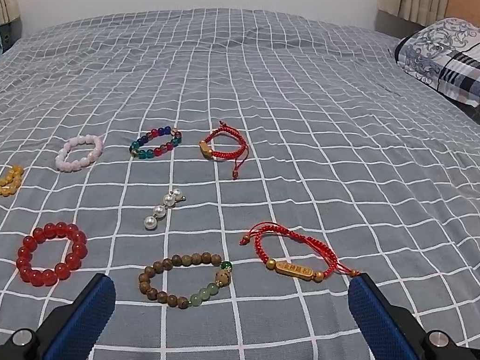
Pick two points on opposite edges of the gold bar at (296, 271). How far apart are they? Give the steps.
Physical size ≈ 3.1 cm
Edges: (275, 266), (313, 275)
Size in pixels = √((313 − 275)² + (275 − 266)²) = 39 px
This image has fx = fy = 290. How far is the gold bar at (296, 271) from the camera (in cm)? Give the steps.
Distance = focal length × physical size / size in pixels = 290 × 3.1 / 39 = 23.1 cm
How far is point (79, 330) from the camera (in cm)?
7.6
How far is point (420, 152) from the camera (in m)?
0.378
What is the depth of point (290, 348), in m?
0.169
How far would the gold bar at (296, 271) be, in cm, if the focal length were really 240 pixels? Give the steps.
Distance = focal length × physical size / size in pixels = 240 × 3.1 / 39 = 19.1 cm
